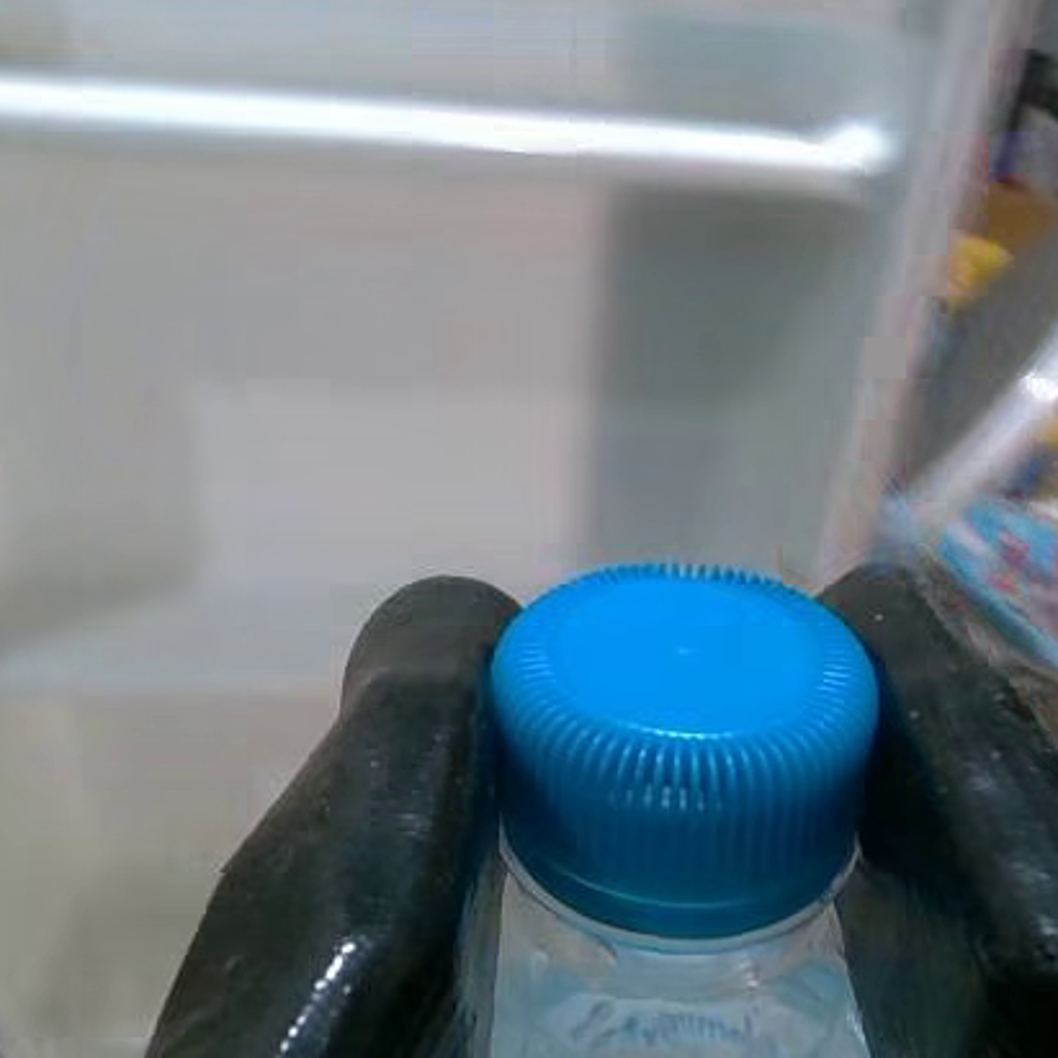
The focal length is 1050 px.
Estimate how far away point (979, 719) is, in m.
0.07
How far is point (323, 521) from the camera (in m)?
0.45
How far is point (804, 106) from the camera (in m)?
0.32
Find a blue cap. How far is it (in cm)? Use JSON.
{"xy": [688, 711], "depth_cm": 7.3}
